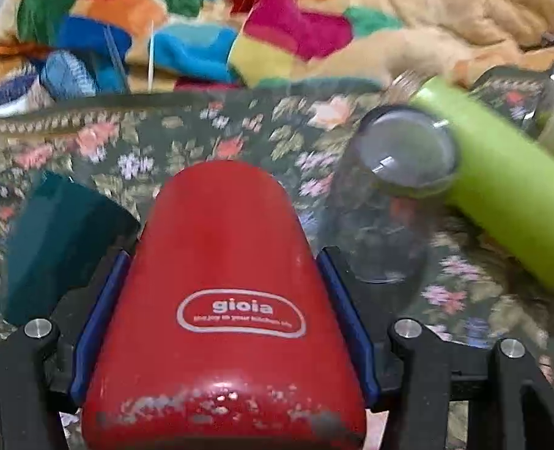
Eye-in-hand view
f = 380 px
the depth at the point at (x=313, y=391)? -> 6.5 centimeters
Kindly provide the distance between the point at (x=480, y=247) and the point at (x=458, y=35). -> 44.4 centimeters
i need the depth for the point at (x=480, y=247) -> 22.8 centimeters
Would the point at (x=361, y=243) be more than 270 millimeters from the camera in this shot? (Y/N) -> N
